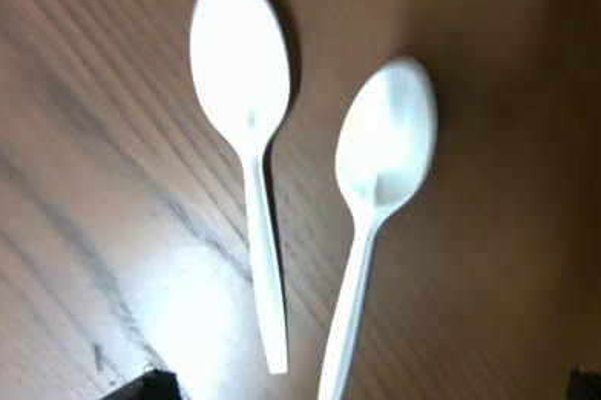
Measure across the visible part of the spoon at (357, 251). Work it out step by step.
Actual span ≈ 15.7 cm
Edge pixels: (317, 397), (410, 59)
Span in pixels = √((410 - 317)² + (397 - 59)²) = 351 px
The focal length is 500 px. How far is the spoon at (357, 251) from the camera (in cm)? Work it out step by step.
Depth = focal length × actual span / span in pixels = 500 × 15.7 / 351 = 22.4 cm
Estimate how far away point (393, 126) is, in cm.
20.2
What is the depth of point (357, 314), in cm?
22.5
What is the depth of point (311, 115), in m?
0.21
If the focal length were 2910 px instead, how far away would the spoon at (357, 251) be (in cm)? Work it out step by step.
Depth = focal length × actual span / span in pixels = 2910 × 15.7 / 351 = 130.2 cm
